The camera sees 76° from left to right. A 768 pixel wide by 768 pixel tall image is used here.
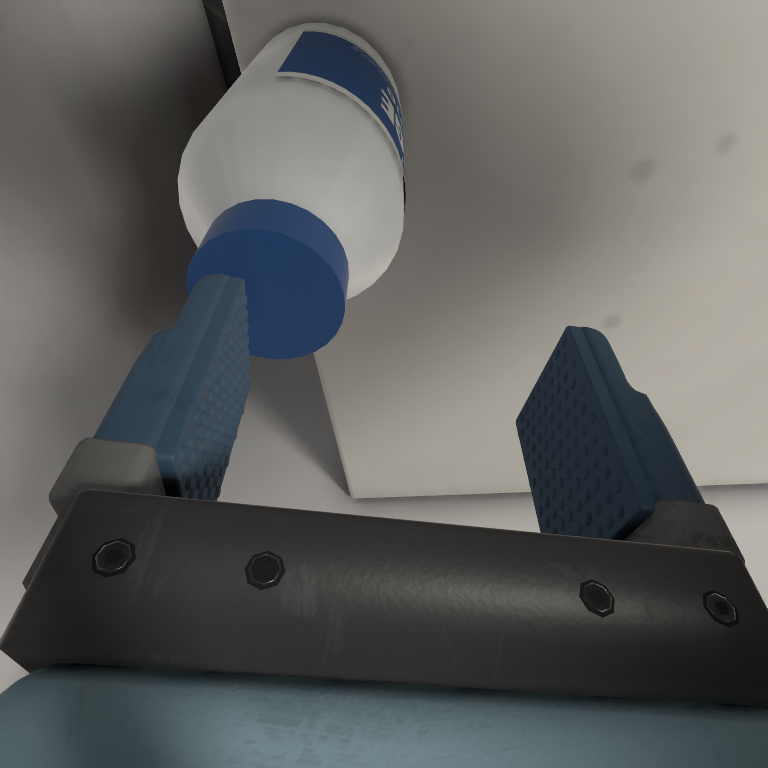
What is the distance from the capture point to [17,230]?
45.6 cm

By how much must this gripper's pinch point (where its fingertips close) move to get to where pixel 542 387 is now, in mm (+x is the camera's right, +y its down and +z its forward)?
(39, 8, 0)

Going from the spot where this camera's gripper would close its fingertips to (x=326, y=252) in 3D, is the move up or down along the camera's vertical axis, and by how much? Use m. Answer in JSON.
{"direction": "up", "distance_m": 0.031}

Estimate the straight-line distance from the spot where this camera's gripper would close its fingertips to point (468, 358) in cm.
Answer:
27.3

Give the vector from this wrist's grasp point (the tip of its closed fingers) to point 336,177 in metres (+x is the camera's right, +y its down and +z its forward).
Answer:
(-0.019, -0.059, 0.026)

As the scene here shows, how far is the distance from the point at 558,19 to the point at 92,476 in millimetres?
284

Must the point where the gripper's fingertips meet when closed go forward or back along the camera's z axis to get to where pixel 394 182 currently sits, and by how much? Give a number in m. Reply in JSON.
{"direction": "forward", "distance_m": 0.042}

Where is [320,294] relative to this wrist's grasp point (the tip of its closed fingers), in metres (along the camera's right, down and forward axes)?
(-0.022, -0.020, 0.014)

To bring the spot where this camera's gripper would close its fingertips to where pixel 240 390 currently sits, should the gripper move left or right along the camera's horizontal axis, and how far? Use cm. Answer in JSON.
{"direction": "left", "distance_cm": 4.0}

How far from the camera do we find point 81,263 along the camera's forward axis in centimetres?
54.1

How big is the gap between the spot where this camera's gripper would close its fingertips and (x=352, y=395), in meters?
0.300

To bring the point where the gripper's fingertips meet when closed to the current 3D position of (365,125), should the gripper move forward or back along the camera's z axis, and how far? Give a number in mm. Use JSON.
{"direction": "forward", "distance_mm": 34}

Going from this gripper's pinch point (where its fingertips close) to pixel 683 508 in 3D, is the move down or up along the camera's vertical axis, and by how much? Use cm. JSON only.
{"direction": "down", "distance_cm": 2.8}

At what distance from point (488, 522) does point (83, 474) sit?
494mm

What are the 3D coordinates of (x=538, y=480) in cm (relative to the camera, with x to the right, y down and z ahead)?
(4.0, 2.5, 12.7)

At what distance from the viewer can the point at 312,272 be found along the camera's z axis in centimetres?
14.0

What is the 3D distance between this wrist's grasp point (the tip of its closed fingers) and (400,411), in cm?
31.4

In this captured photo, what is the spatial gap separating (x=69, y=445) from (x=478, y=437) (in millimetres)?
419

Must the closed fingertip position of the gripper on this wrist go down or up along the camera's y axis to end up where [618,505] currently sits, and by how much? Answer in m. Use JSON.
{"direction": "down", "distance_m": 0.029}

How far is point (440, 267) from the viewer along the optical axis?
1.105 ft
